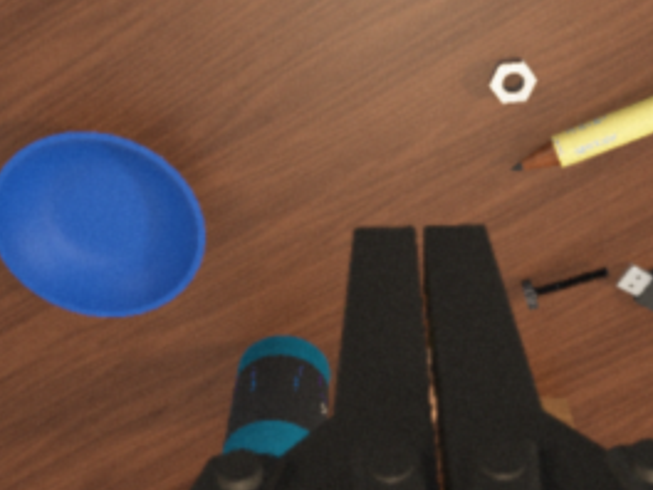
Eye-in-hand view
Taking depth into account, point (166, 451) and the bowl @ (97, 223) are 14.1 cm apart.
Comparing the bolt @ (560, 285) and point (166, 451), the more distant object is point (166, 451).
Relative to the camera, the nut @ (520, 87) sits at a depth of 38.5 cm.
